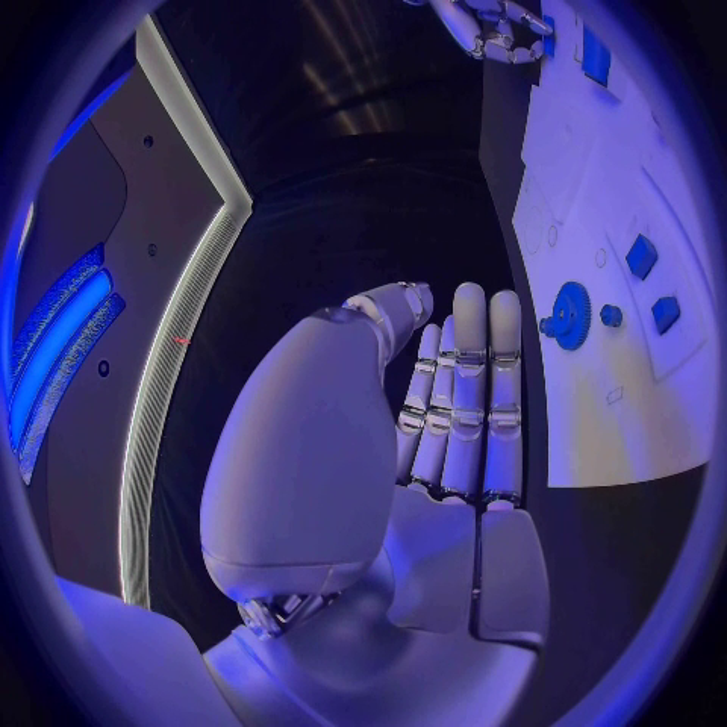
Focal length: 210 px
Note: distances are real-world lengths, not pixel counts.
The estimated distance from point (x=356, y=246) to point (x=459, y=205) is 19in.
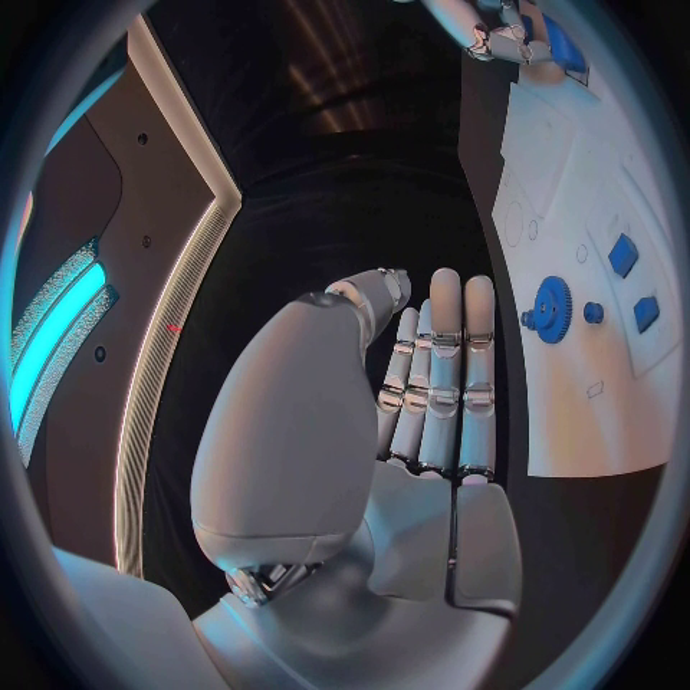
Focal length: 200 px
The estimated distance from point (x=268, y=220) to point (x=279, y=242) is 11in.
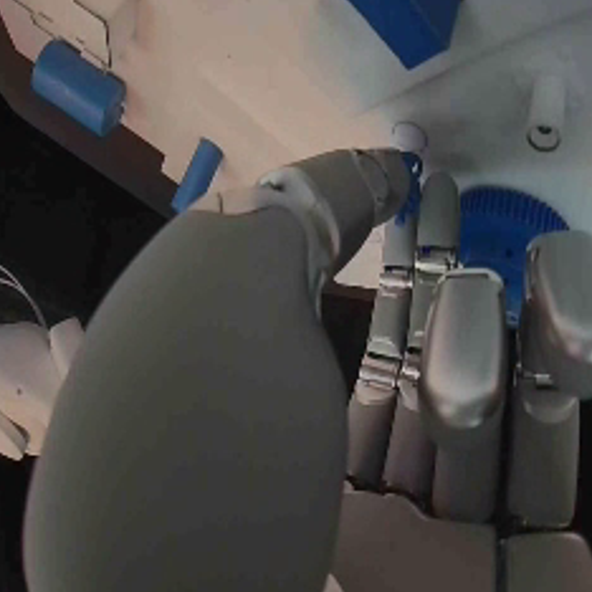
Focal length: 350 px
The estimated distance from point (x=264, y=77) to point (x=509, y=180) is 4in.
